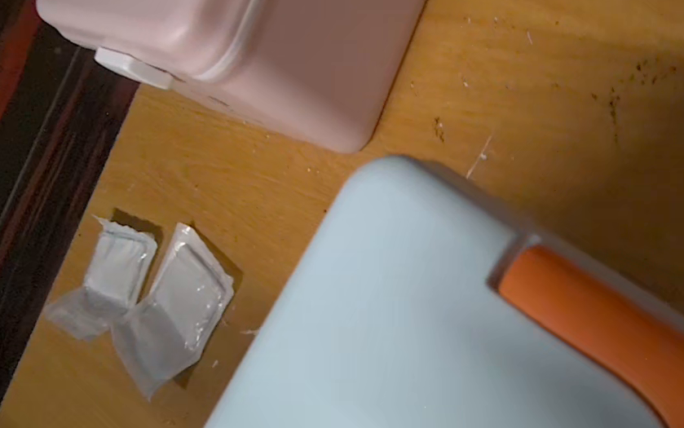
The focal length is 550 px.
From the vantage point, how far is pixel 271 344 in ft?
0.63

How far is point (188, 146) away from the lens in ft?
1.84

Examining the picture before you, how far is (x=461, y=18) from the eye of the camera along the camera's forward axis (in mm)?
383

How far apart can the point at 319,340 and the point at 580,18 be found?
25.9 cm

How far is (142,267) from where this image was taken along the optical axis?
21.44 inches

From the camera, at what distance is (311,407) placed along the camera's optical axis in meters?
0.17

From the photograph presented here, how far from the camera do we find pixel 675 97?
0.881 feet

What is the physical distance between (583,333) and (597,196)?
0.578ft

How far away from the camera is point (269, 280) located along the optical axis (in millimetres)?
436

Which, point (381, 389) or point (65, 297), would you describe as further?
point (65, 297)

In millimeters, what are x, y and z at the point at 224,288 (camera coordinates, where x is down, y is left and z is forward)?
(55, 88, 464)

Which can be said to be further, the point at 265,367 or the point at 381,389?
the point at 265,367

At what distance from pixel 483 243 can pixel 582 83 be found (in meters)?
0.20

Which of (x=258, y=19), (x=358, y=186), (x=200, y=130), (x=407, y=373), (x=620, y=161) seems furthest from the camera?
(x=200, y=130)

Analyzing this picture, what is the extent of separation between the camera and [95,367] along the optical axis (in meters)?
0.55

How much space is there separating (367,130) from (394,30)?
69 millimetres

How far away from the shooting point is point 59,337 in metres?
0.61

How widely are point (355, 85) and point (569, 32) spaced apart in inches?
5.67

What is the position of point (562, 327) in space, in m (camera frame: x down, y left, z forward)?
(0.027, -0.058, 0.134)

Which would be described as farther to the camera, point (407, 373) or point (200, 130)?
point (200, 130)

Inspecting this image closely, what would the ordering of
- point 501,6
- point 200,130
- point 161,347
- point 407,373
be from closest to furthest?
point 407,373 < point 501,6 < point 161,347 < point 200,130

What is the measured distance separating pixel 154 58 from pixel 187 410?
25.2cm

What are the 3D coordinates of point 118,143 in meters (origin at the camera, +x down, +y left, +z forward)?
(-0.072, 0.232, 0.647)
